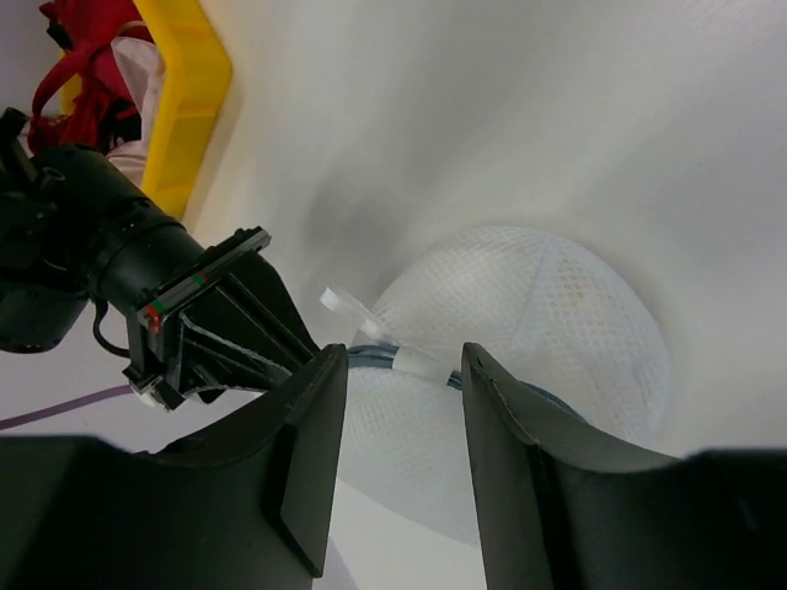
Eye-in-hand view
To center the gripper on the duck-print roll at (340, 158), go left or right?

No duck-print roll in view.

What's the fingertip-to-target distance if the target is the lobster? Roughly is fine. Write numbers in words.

No lobster visible.

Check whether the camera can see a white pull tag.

Yep.

